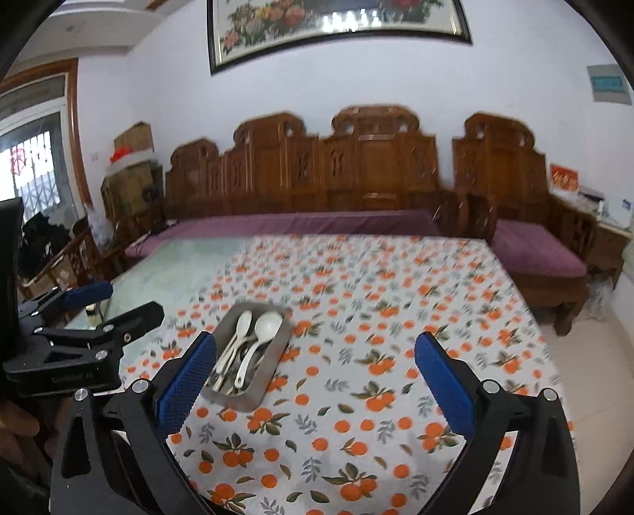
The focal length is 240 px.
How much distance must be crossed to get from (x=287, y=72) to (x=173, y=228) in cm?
139.8

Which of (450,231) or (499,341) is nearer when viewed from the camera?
(499,341)

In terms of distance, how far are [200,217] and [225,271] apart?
129.9 cm

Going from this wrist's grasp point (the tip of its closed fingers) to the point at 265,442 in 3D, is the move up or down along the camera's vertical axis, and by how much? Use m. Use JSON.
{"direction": "down", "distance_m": 0.207}

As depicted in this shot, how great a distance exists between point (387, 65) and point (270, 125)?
856mm

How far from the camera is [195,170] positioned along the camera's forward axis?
166.9cm

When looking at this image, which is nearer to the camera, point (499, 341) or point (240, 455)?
point (240, 455)

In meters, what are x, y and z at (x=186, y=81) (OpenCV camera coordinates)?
(-1.056, -1.518, 1.351)

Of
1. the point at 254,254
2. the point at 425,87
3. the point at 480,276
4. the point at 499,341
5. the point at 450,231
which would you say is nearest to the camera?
the point at 499,341

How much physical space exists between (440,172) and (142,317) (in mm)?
1552

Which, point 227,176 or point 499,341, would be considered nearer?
point 499,341

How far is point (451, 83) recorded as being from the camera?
0.972m

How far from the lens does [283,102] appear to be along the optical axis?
1.323 meters

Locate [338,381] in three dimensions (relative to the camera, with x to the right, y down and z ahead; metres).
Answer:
(0.037, 0.181, 0.356)

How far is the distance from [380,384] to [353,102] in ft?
4.845

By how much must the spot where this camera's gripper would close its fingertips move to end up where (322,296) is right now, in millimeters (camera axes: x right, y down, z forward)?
(15, 30, 426)

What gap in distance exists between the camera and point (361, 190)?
136.7cm

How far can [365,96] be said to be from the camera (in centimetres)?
118.0

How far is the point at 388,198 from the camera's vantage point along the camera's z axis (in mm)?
1328

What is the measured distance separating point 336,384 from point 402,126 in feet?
4.587

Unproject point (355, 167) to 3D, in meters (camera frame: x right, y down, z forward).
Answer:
(0.234, -0.587, 1.344)

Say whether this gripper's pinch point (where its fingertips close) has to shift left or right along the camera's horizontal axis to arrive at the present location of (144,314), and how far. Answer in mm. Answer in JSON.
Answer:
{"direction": "left", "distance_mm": 114}

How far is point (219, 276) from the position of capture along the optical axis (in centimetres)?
69.1

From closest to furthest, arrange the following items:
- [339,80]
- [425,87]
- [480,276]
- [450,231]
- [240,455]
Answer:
1. [240,455]
2. [480,276]
3. [450,231]
4. [425,87]
5. [339,80]

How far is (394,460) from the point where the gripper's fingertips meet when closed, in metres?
0.253

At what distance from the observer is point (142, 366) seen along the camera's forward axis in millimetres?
393

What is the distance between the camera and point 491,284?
501 millimetres
